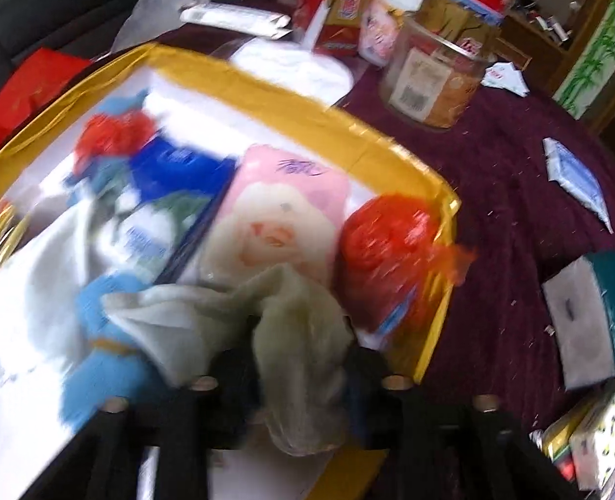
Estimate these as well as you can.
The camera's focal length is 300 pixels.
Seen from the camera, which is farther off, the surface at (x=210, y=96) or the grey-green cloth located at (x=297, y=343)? the surface at (x=210, y=96)
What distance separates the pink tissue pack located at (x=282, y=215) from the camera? 128 millimetres
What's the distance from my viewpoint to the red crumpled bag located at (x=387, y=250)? 121 millimetres
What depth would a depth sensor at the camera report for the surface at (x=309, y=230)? 129 millimetres
